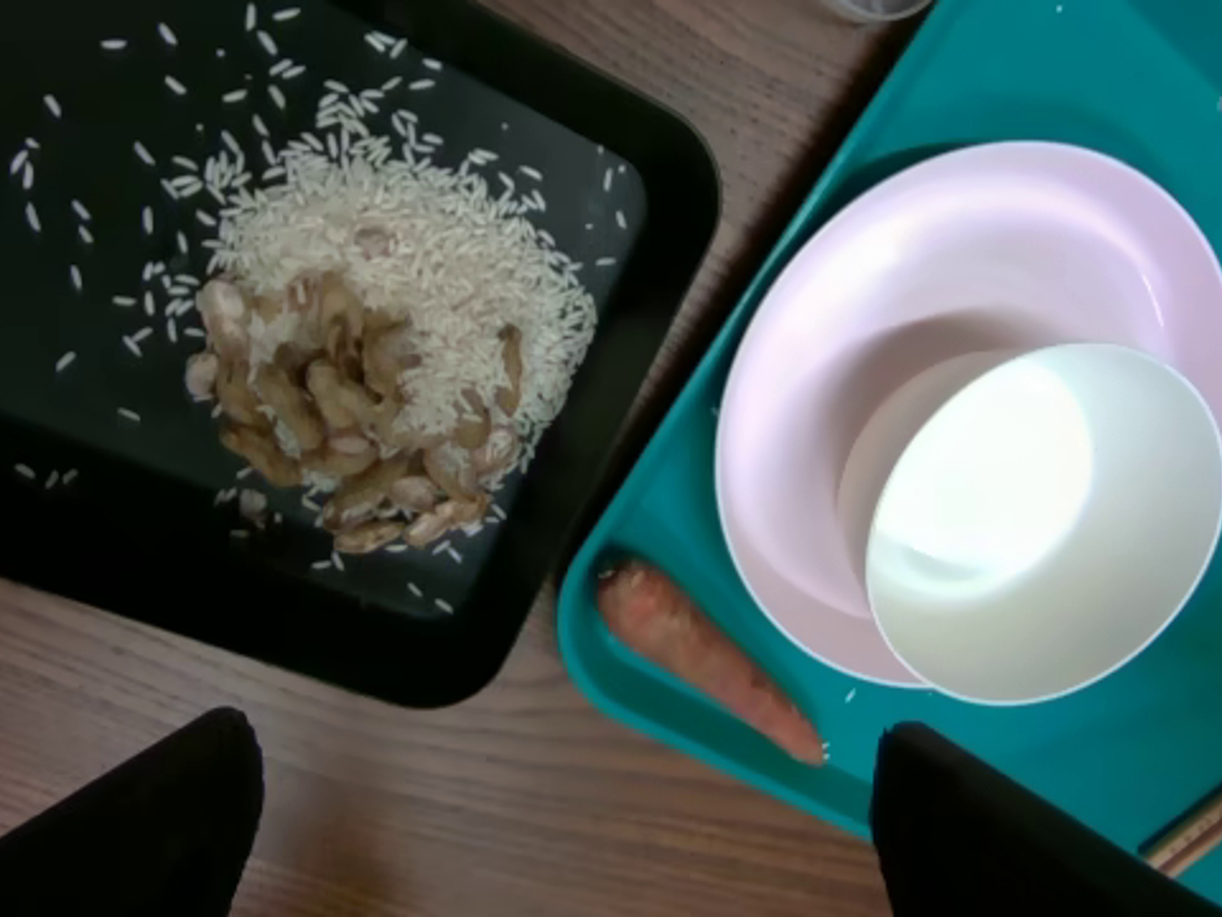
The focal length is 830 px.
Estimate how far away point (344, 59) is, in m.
0.230
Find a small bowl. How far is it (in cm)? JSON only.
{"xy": [1052, 500], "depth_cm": 29.4}
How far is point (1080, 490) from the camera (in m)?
0.290
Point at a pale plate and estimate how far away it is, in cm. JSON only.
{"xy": [1017, 250], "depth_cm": 26.9}
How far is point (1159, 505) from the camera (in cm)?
26.7
